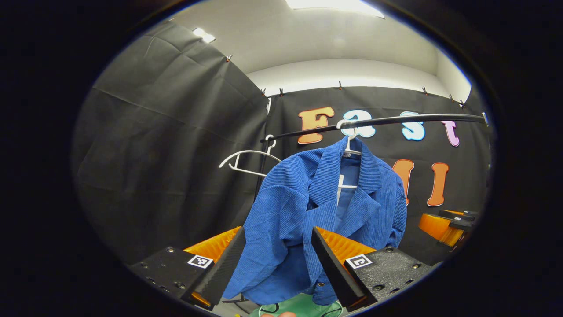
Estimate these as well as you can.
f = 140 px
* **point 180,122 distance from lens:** 519 mm
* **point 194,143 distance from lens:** 602 mm
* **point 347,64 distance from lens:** 1569 mm
